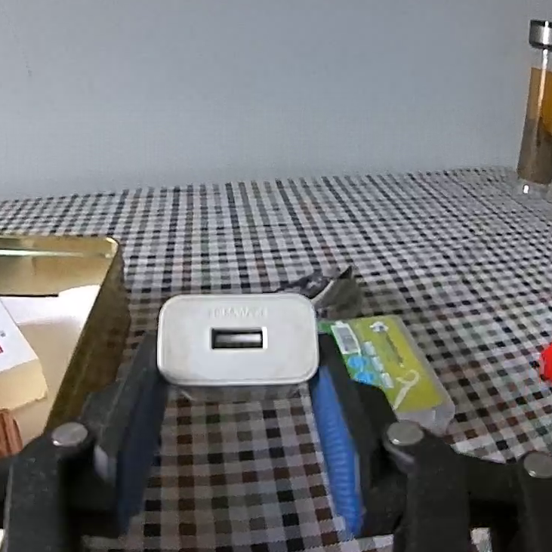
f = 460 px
The gold tin tray at x=100, y=311 needs to end up where the green packet at x=391, y=371 is; how far left/right, up/down and forward/back should it go by the camera's axes?
a: 14 cm left, 3 cm down, 1 cm back
b: 14 cm right, 3 cm down, 1 cm back
c: 14 cm left, 3 cm up, 1 cm back
d: 14 cm right, 3 cm up, 1 cm back

b

Which way, left or right, should the gold tin tray at x=100, y=311 be dragged across the image to reach the white USB charger?
a: right
b: left

a

So the gripper opens to 1 cm. Is the white USB charger narrow enough for it?
a: Yes
b: No

b

Does moving the gold tin tray at x=100, y=311 to where the white USB charger is mean moving it farther from the camera or closer to the camera?
a: farther
b: closer

b

